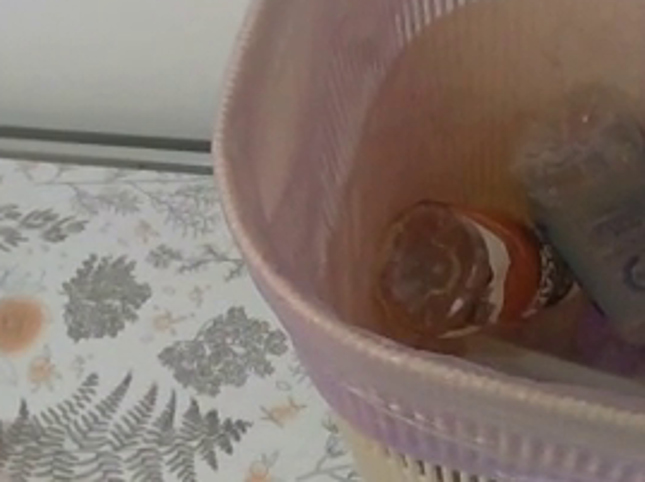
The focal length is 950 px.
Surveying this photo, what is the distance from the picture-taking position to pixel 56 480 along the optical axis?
51.9 cm

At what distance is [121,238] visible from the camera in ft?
1.998

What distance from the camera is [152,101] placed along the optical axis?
65.9 cm

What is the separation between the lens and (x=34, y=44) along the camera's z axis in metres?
0.633

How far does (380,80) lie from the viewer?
377mm

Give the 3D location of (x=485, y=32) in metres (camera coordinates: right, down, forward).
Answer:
(0.068, -0.087, 0.407)

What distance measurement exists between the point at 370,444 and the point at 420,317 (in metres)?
0.120

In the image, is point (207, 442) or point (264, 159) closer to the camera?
point (264, 159)

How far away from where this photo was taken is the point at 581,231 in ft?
1.408

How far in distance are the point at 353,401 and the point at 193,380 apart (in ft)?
1.008

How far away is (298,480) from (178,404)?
8.5 cm

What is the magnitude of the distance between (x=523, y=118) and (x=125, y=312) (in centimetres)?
26.9

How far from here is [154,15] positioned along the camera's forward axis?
58.7 cm

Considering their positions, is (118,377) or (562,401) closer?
(562,401)

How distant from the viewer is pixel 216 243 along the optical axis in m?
0.597

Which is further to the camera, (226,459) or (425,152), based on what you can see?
(226,459)

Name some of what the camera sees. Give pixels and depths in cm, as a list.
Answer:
- bin (296, 276): 22.4 cm
- brown bottle (461, 272): 40.0 cm

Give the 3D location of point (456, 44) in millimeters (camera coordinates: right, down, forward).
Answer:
(56, -83, 409)
